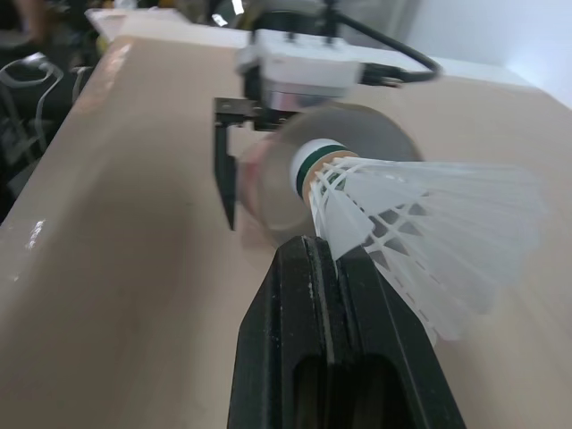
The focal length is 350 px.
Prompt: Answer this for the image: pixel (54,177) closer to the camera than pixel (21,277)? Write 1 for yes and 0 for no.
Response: 0

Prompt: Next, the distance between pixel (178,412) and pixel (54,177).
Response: roughly 20.7 cm

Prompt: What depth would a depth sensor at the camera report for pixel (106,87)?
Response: roughly 39.0 cm

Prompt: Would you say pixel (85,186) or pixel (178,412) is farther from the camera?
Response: pixel (85,186)

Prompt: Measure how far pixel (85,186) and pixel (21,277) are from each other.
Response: roughly 8.7 cm

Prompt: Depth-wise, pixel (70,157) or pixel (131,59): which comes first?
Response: pixel (70,157)

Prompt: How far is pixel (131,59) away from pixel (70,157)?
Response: roughly 23.5 cm

